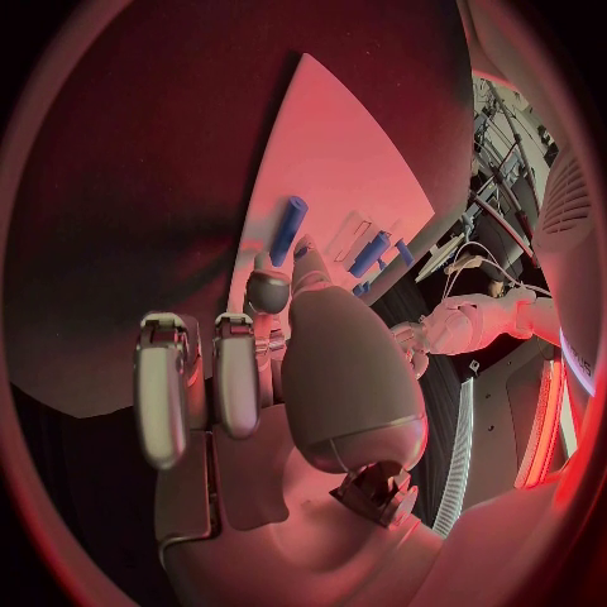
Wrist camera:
Do you have the small blue peg in sight? True or false?
true

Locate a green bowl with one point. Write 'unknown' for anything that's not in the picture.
unknown

